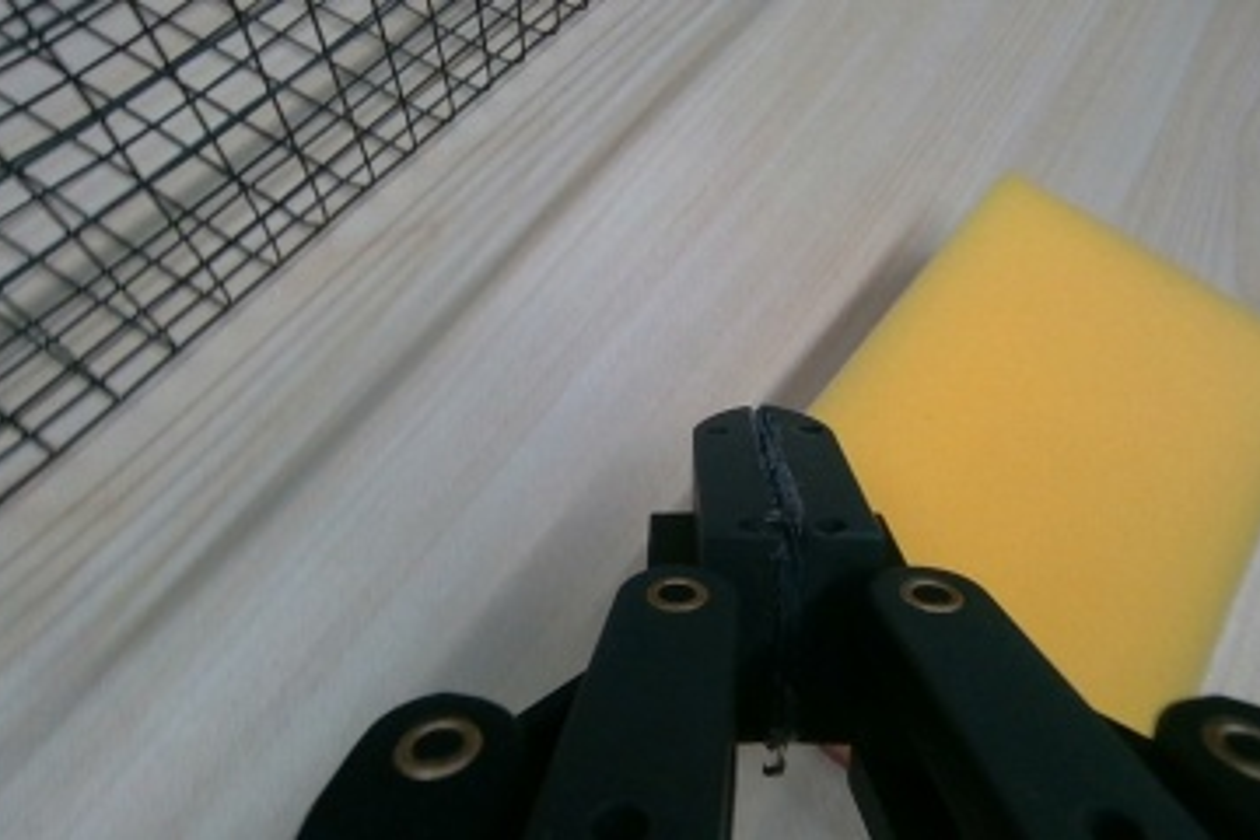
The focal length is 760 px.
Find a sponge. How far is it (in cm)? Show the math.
Location: (1083, 435)
Edge pixels: (908, 293), (1249, 562)
Size in the image = √((1249 − 908)² + (562 − 293)²) = 434 px
Actual size ≈ 7.5 cm
Depth = focal length × actual size ÷ size in the image = 760 × 7.5 ÷ 434 = 13.1 cm
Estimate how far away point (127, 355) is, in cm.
14.6
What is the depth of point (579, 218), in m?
0.173
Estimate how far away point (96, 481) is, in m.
0.137
